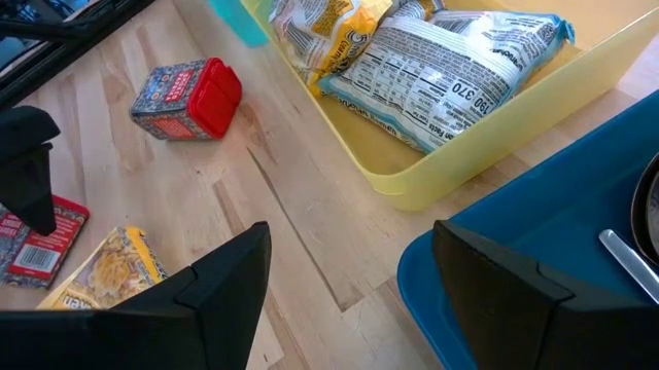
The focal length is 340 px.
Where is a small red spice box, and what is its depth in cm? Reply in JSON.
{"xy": [183, 107], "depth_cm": 28.1}
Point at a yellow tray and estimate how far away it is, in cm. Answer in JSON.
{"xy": [413, 178], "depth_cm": 16.4}
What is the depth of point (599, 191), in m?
0.180
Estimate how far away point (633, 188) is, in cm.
17.7
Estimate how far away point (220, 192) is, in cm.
28.5
